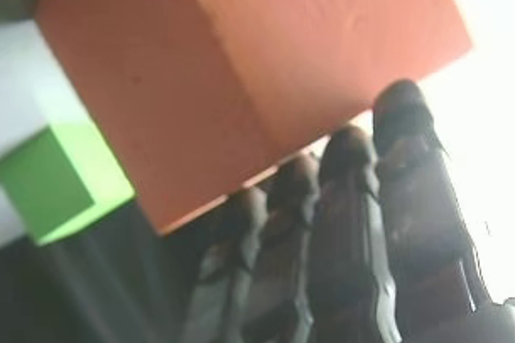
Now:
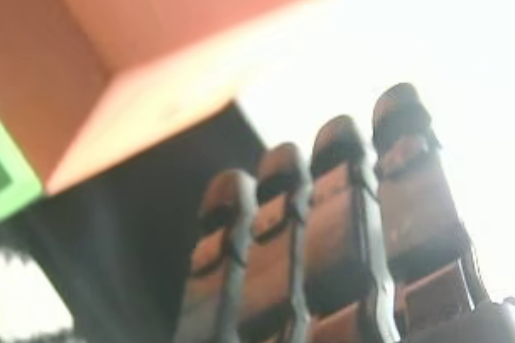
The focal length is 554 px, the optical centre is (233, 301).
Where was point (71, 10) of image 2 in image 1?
[241, 83]
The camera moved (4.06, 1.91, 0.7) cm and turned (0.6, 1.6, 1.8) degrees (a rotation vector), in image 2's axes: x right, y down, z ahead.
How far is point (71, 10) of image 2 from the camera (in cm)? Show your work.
In image 1: (241, 83)
Lens distortion: small
Without the rotation = (241, 83) rotated by (-0.6, -1.6, -1.8) degrees = (219, 90)
Shift in x = 219 - 71 = 148 px
Pixels from centre = 219 - 233 = -14 px
Depth = (focal length · move right - pixels from centre · move ahead) / shift = (554 · 4.06 - (-14) · 0.7) / 148 = (2249.24 - (-9.8)) / 148 = 2259.04 / 148 = 15.3 cm
